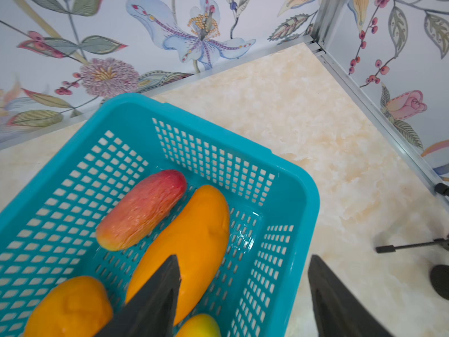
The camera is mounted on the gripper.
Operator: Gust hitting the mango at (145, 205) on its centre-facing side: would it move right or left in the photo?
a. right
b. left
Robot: b
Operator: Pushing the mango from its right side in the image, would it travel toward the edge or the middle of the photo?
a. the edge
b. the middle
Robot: a
